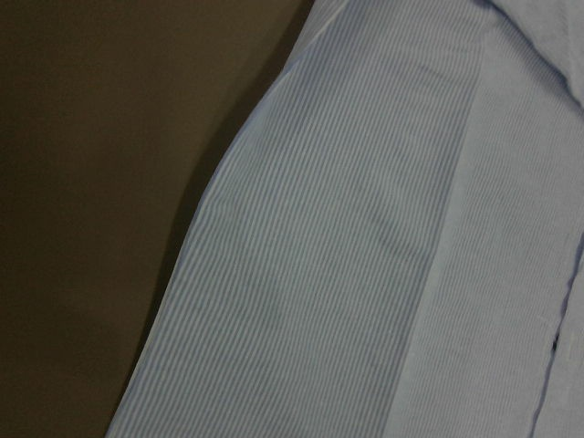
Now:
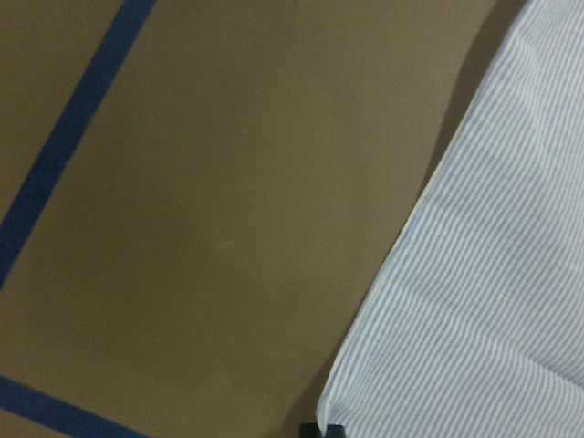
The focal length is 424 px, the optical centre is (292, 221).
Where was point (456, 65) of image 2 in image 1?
[161, 228]
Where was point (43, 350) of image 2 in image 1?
out of view
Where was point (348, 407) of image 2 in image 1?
out of view
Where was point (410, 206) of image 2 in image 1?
[130, 366]
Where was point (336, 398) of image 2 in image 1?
out of view
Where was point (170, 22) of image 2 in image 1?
out of view
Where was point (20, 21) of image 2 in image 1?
out of view
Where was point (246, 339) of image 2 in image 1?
out of view
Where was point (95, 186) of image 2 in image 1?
out of view
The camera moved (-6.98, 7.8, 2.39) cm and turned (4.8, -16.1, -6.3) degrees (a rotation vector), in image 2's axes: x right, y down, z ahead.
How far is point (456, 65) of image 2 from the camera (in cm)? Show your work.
Match in image 1: (161, 228)
Lens distortion: small
With the camera's turn undone = (161, 228) rotated by (-4.8, 16.1, 6.3) degrees = (282, 255)
Disparity in y = 255 - 65 = 190 px
Pixels from centre = 255 - 221 = 34 px
Depth = (focal length * move down - pixels from centre * move ahead) / disparity = (424 * 7.8 - 34 * 2.39) / 190 = (3307.2 - 81.26) / 190 = 3225.94 / 190 = 17.0 cm
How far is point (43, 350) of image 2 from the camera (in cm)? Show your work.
Match in image 1: out of view, so can't triangulate
Depth by eye ~ 14.5 cm
